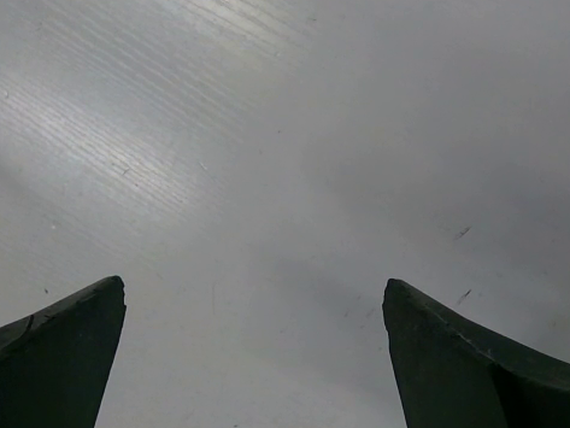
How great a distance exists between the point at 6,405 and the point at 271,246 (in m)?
0.191

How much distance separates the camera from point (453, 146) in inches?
9.61

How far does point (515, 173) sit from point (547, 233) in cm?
3.7

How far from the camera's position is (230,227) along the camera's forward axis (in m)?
0.268

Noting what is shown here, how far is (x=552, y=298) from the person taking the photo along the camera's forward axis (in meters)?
0.256

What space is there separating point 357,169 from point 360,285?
0.065 metres

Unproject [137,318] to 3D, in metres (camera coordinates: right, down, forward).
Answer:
(-0.092, 0.065, 0.289)

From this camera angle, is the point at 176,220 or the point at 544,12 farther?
the point at 176,220

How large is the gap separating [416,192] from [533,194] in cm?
5.8

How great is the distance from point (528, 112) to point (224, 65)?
0.504ft

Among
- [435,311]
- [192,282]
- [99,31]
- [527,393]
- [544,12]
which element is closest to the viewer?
[527,393]

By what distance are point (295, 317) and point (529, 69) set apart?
0.177 m

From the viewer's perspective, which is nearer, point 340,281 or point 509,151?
point 509,151

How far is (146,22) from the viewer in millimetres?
247

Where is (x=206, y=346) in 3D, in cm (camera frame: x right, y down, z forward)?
(-4.9, 8.2, 28.8)

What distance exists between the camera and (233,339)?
284 millimetres

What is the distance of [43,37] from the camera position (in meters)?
0.255

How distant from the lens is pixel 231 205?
26.5 cm

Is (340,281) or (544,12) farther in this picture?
(340,281)

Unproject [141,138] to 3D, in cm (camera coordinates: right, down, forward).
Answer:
(-8.0, -4.2, 26.2)

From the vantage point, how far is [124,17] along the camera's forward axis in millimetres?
248

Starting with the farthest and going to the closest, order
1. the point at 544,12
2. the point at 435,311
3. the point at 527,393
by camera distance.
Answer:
the point at 544,12, the point at 435,311, the point at 527,393

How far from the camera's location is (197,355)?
29.0 cm
